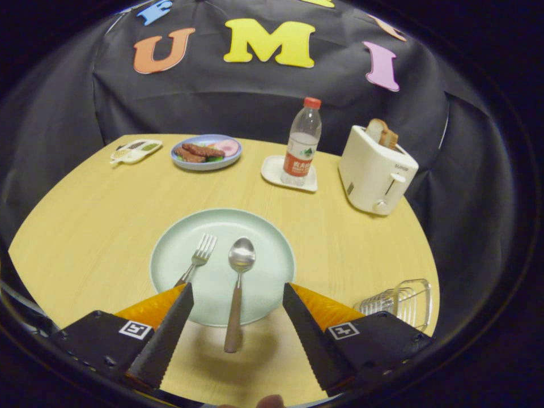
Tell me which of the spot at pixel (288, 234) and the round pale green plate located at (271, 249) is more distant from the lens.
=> spot at pixel (288, 234)
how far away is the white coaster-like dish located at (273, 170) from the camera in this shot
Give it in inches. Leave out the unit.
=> 18.7
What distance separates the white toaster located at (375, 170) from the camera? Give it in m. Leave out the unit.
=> 0.324
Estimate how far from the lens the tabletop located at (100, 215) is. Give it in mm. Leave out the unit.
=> 264
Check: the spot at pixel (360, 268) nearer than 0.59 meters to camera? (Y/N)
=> Y
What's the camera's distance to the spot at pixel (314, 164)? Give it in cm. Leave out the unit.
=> 54.3
